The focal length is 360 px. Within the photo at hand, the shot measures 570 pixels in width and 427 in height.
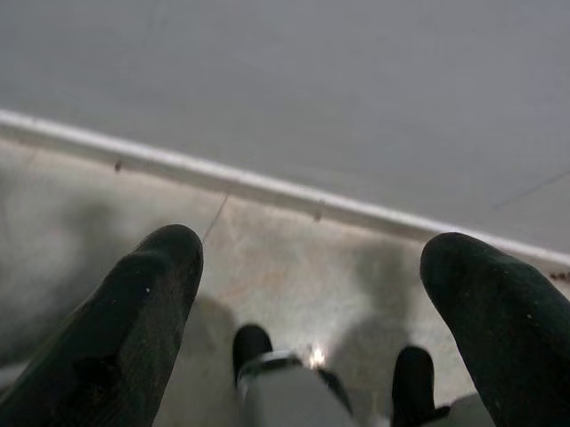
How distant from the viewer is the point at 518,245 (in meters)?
0.66

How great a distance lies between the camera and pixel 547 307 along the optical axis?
0.07 metres

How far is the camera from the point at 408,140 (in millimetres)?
412

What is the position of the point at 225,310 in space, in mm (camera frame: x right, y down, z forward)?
(-109, 175, 652)

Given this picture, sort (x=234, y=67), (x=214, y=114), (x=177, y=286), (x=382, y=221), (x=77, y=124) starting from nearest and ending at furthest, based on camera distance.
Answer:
(x=177, y=286) → (x=234, y=67) → (x=214, y=114) → (x=77, y=124) → (x=382, y=221)

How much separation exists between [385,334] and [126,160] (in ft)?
1.87

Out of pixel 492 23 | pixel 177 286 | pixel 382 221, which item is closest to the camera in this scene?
pixel 177 286

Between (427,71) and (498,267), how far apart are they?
274 millimetres

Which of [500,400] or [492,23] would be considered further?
[492,23]

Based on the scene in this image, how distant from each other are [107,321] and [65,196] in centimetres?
71.1

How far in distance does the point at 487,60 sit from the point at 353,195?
330 mm

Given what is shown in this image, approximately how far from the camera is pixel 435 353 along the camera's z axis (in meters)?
0.69

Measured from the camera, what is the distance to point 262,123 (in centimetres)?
44.0

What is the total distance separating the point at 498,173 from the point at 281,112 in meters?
0.27

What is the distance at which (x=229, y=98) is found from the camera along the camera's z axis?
404 millimetres

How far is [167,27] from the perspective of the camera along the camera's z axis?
1.042 ft

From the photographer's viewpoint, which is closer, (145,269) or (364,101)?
(145,269)

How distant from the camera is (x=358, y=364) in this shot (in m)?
0.66

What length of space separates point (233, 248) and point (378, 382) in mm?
362

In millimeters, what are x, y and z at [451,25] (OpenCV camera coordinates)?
(119, -134, 259)

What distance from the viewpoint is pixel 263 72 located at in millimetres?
350

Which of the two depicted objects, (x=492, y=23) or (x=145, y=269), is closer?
(x=145, y=269)

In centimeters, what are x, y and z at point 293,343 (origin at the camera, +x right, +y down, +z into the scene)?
(1.3, 23.7, 65.5)
